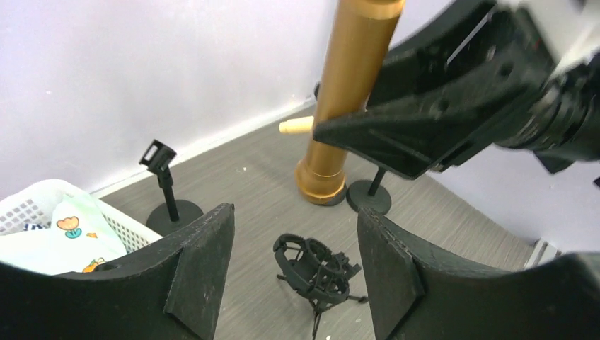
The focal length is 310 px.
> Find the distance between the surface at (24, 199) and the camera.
19.8in
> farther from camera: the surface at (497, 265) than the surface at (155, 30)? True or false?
True
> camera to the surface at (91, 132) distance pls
23.1in
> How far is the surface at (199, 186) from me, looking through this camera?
27.5in
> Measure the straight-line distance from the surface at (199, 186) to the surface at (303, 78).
18.3in
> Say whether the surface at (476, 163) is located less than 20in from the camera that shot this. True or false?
False
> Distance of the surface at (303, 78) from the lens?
36.9in
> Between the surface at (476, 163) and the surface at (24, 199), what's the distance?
36.8in
